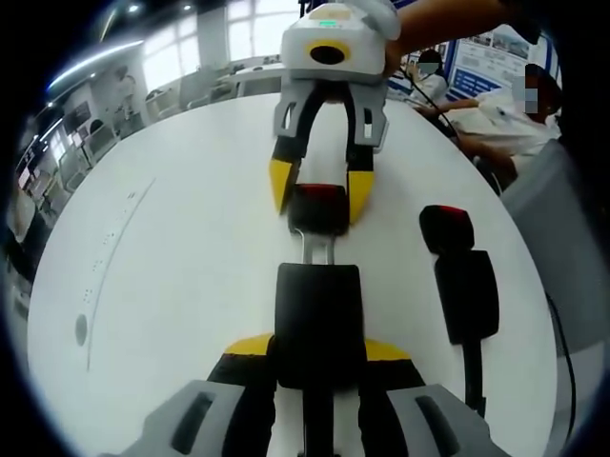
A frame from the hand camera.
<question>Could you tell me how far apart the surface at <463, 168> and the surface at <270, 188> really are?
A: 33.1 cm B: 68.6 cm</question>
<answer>A</answer>
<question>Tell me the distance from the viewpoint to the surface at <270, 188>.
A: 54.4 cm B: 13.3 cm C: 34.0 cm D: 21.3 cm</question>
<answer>D</answer>
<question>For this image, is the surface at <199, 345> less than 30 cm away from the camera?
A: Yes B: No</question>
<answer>A</answer>
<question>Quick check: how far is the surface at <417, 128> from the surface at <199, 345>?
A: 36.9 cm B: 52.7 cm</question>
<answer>B</answer>
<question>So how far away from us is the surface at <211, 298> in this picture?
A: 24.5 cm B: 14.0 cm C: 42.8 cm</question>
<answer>B</answer>
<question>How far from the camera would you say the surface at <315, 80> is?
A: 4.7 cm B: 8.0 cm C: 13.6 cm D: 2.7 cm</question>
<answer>C</answer>
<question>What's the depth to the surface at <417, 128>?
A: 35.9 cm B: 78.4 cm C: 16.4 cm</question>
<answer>A</answer>
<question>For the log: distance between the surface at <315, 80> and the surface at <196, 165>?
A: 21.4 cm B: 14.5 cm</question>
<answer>A</answer>
